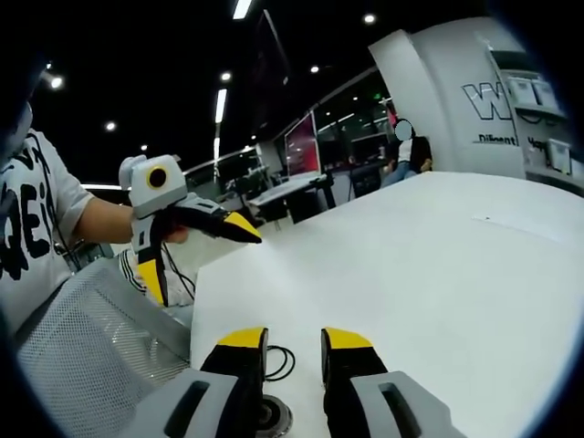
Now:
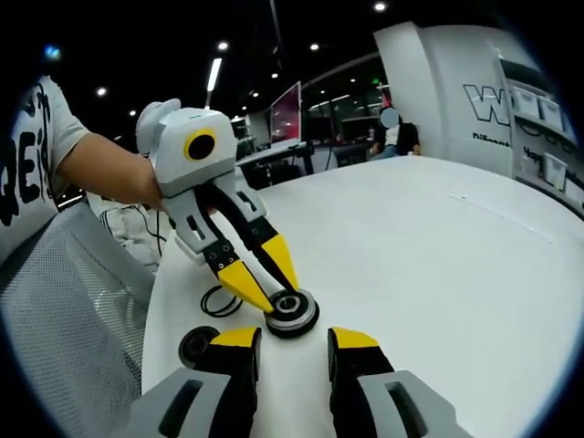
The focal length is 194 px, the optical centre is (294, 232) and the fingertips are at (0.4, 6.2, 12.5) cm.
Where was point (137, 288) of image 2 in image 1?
[167, 338]
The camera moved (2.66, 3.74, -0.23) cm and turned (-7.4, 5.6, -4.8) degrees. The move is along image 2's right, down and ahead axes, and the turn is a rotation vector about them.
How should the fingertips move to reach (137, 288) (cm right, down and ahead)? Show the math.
In image 1: (167, 338)
Lens distortion: too large to triangulate
Estimated depth: about 20.5 cm
Right of the camera: about -23.0 cm
Down from the camera: about 8.3 cm
From the fingertips = (right, down, depth) - fingertips = (-23.0, 8.3, 20.5) - (0.4, 6.2, 12.5) = (-23.4, 2.1, 8.0) cm
Between the fingers? no
